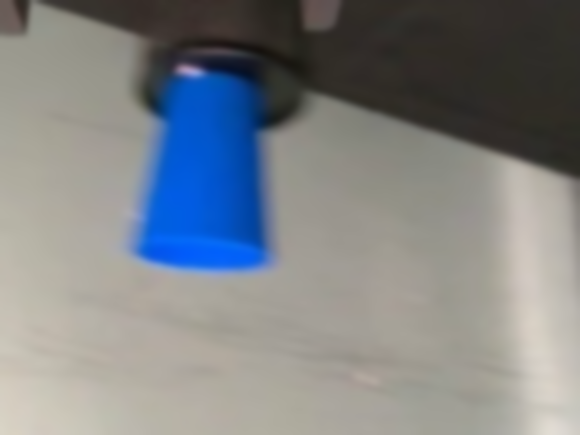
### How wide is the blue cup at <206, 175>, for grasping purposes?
4.9 cm.

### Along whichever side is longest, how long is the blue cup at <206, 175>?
9.7 cm.

